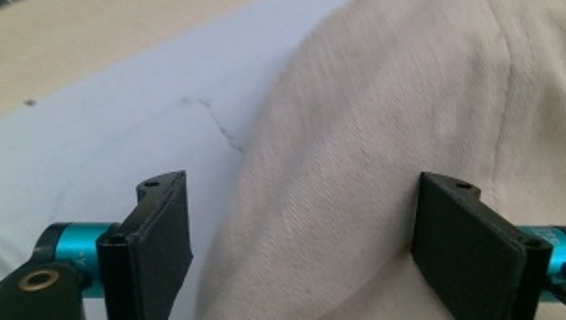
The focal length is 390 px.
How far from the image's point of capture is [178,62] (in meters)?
0.158

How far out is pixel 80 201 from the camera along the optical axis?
0.436 feet

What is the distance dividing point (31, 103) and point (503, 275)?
0.540 feet

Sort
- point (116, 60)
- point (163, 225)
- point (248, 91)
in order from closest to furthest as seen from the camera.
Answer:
point (163, 225) → point (248, 91) → point (116, 60)

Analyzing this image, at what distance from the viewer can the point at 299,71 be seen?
0.351 ft

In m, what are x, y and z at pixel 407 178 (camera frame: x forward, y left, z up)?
(0.096, -0.030, -0.004)

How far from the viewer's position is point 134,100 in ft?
0.493

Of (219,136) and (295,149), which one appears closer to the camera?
(295,149)

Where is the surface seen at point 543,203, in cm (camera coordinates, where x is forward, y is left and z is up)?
(11.7, -7.6, -1.3)

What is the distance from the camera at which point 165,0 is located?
0.190m

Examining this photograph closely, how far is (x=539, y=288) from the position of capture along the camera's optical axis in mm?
69

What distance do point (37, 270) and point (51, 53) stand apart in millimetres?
144

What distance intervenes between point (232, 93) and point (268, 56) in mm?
22

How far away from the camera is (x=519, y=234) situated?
0.235 ft

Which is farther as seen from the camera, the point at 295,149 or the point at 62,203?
the point at 62,203

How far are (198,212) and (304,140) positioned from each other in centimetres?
5.7

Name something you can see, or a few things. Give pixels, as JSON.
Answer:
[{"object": "cap", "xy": [387, 161]}]

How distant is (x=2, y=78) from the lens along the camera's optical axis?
0.170m
